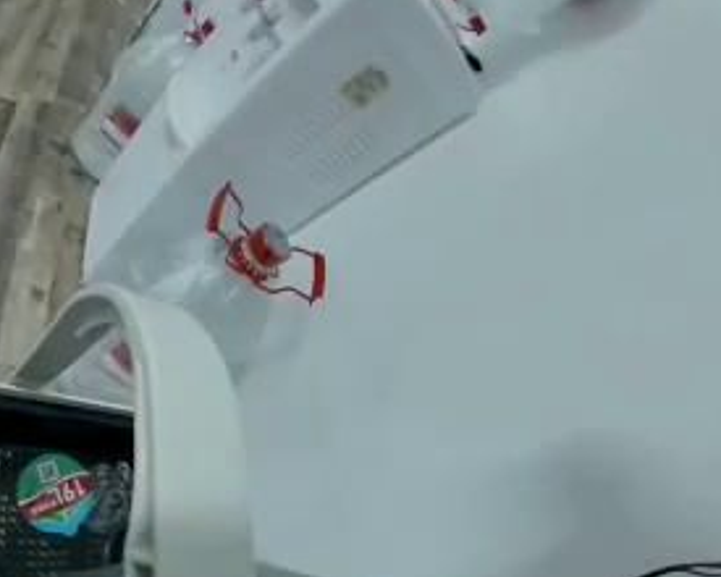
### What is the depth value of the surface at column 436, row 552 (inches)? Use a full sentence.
Relative to the camera, the surface at column 436, row 552 sits at a depth of 19.0 inches.

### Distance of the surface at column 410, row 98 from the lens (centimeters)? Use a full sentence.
The camera sees the surface at column 410, row 98 at a depth of 61.6 centimeters.

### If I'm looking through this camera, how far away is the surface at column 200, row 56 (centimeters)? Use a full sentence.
The camera sees the surface at column 200, row 56 at a depth of 68.1 centimeters.

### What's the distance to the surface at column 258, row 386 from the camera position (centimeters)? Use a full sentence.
The camera sees the surface at column 258, row 386 at a depth of 73.0 centimeters.

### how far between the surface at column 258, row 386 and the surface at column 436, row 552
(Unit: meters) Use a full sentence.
A straight line from the surface at column 258, row 386 to the surface at column 436, row 552 would be 0.422 meters long.

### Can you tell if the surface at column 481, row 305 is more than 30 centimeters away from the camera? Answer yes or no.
yes

